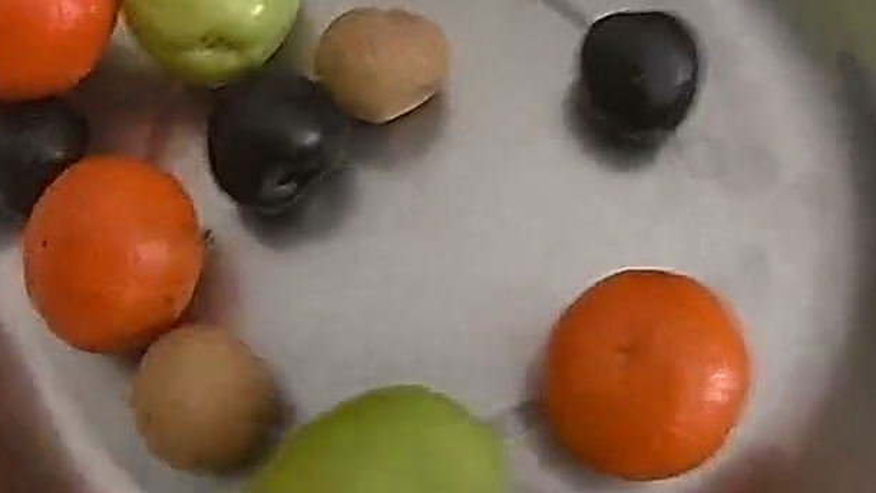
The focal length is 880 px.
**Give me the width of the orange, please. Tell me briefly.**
3.6 cm, roughly.

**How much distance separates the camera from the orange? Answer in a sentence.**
That's 13.5 cm.

